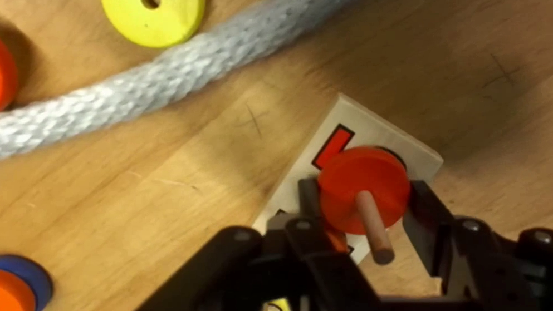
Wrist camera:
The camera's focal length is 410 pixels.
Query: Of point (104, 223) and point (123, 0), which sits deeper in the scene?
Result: Point (104, 223).
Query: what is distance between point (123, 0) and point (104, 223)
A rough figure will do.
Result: 4 inches.
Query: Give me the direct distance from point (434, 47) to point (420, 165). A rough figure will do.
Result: 2 inches.
